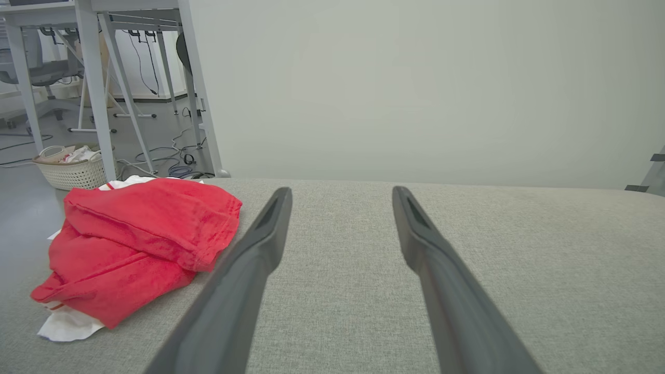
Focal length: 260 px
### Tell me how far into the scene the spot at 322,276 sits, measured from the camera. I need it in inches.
10.6

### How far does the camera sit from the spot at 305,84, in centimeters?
62.1

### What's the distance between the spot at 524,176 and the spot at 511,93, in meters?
0.234

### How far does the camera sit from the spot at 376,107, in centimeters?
62.5

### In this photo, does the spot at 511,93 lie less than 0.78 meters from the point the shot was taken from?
yes

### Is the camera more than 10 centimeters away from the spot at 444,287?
no

